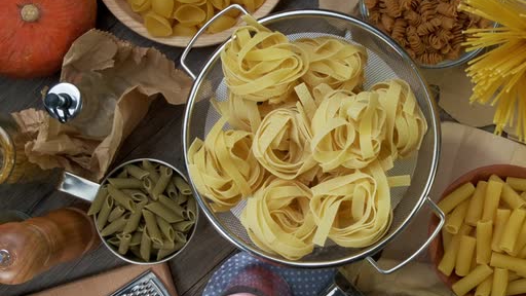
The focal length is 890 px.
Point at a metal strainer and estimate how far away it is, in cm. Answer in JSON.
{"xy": [376, 71], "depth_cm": 76.1}
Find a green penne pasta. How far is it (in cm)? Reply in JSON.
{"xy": [164, 212], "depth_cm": 80.6}
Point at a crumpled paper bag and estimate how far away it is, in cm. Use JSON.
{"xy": [113, 77], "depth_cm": 82.8}
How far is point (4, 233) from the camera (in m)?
0.743
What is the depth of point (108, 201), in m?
0.810
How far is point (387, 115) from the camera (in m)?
0.675
